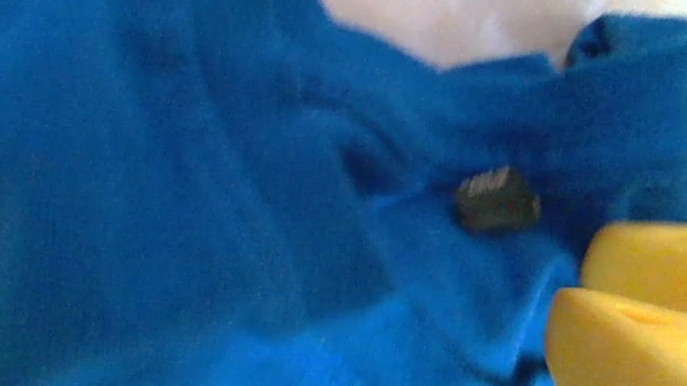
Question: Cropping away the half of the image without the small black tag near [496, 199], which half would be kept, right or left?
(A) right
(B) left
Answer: A

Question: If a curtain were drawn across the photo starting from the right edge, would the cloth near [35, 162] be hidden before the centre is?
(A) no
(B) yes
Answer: A

